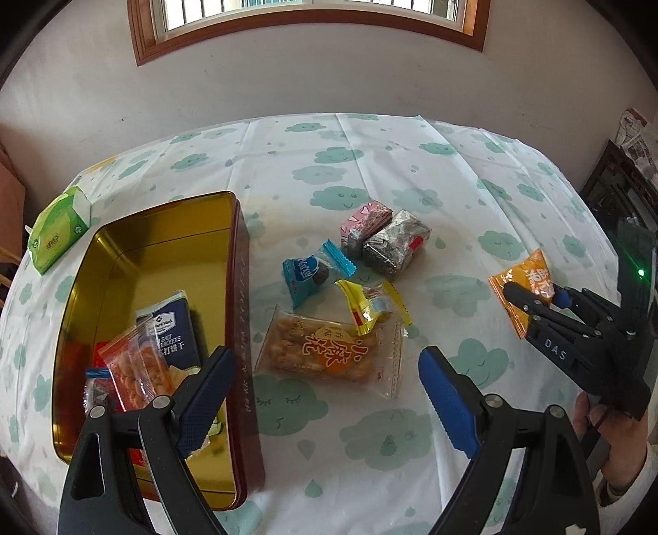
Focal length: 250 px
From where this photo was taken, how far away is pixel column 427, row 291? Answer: 20.6 centimetres.
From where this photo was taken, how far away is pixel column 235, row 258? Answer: 17.1 centimetres.
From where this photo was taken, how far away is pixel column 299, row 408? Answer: 15.6 centimetres.
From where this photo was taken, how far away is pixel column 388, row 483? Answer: 12.5 centimetres.
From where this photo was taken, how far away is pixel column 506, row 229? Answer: 25.3 centimetres.
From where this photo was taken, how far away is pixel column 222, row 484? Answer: 12.0 centimetres.
